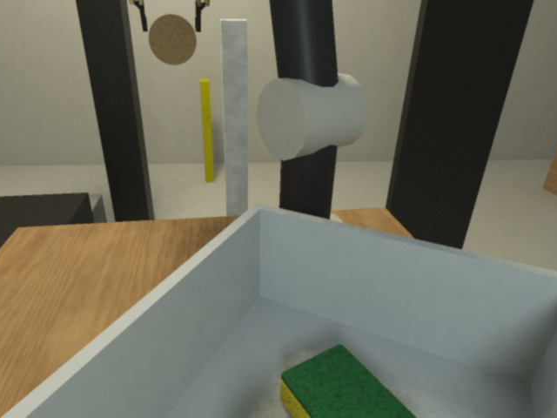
Given the surface at [231, 225] and the coaster at pixel [172, 39], return the one farther from the camera.
[1] the coaster at pixel [172, 39]
[2] the surface at [231, 225]
-> [1] the coaster at pixel [172, 39]
What's the depth to the surface at [495, 319]?
[1] 167.1 centimeters
[2] 76.7 centimeters
[3] 16.1 centimeters
[4] 35.2 centimeters
-> [4] 35.2 centimeters
What is the distance between the coaster at pixel [172, 39] and the surface at [421, 205], measured point to point?
[1] 127.3 centimeters
[2] 88.5 centimeters
-> [1] 127.3 centimeters
how far is it the surface at [231, 225] to the surface at [495, 319]
[1] 25.3 centimeters
[2] 44.0 centimeters
[3] 76.5 centimeters
[4] 14.6 centimeters
-> [1] 25.3 centimeters
Ranking the surface at [187, 197] and the surface at [87, 412] by distance from the camera, which comes out farther?
[1] the surface at [187, 197]
[2] the surface at [87, 412]
-> [1] the surface at [187, 197]
